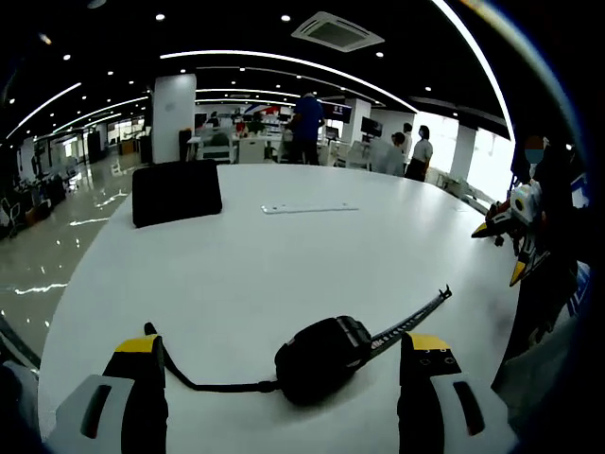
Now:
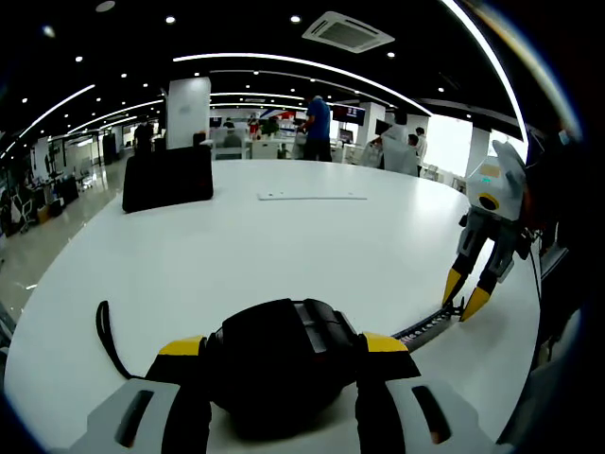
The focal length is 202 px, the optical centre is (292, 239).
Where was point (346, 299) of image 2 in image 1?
[353, 301]
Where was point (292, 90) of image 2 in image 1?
[277, 86]
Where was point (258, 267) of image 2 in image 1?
[282, 281]
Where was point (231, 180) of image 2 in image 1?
[234, 190]
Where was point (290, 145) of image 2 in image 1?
[277, 143]
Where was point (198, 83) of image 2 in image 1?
[185, 80]
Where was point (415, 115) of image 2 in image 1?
[401, 112]
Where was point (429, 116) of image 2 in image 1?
[415, 113]
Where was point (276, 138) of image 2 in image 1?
[262, 135]
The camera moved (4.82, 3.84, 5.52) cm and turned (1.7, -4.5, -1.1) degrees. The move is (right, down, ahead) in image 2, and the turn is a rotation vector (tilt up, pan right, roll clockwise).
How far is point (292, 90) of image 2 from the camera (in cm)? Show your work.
In image 1: (277, 86)
Lens distortion: too large to triangulate
Depth by eye: about 490.2 cm
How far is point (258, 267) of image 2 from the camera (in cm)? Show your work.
In image 1: (282, 281)
Lens distortion: small
Corrected for the turn = (282, 281) rotated by (-1.7, 4.5, 1.1) degrees = (297, 287)
Parallax in x = 297 - 258 = 39 px
Pixels from centre = 297 - 292 = 5 px
Depth = (focal length * move right - pixels from centre * move ahead) / parallax = (202 * 4.82 - 5 * 5.52) / 39 = (973.64 - 27.6) / 39 = 946.04 / 39 = 24.3 cm
